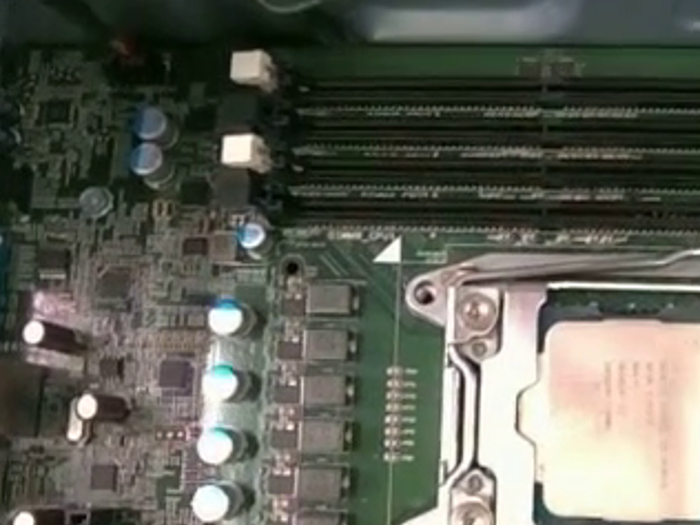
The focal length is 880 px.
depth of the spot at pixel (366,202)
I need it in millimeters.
~209 mm
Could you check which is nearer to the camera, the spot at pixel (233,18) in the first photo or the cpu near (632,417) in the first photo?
the cpu near (632,417) in the first photo
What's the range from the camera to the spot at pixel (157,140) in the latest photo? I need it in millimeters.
~219 mm
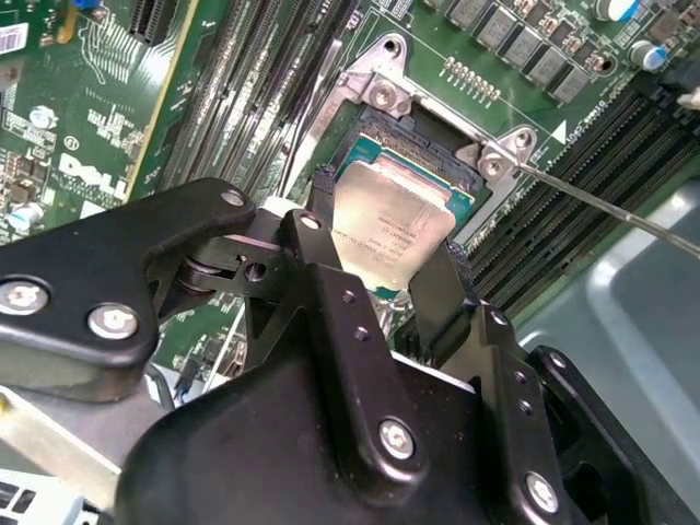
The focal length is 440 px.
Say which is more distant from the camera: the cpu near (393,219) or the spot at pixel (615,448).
the cpu near (393,219)
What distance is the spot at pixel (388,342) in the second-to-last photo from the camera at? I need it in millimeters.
~204 mm
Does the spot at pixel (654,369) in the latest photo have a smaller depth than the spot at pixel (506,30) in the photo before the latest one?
yes
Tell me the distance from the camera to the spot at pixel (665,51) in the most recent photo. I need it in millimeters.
~130 mm
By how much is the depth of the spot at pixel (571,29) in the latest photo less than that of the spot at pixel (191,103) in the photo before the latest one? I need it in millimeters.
96 mm
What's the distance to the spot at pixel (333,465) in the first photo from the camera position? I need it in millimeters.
~194 mm
